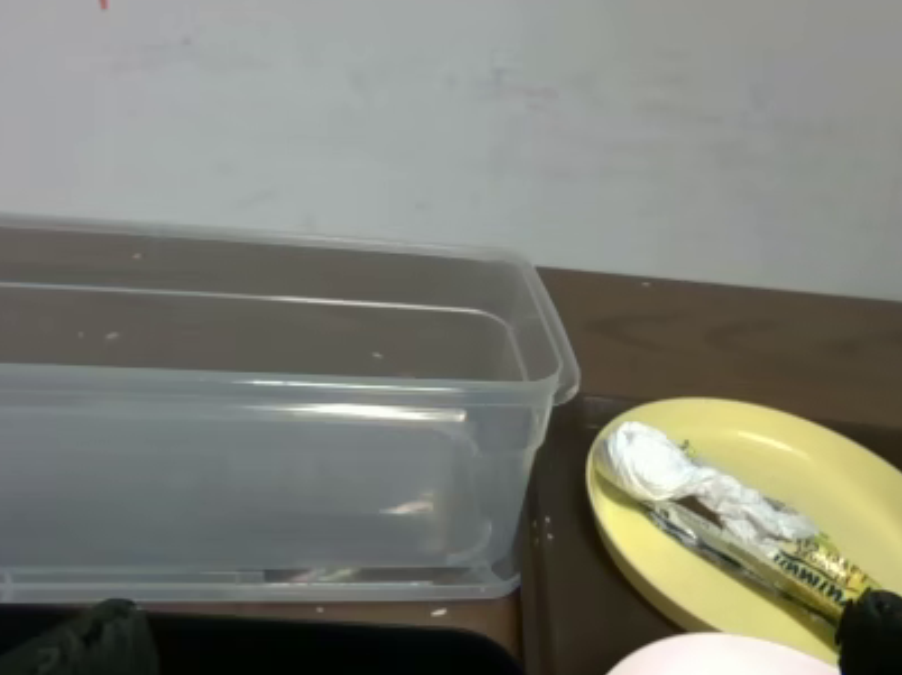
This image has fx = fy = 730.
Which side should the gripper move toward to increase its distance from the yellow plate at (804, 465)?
Left.

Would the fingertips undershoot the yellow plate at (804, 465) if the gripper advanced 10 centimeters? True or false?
True.

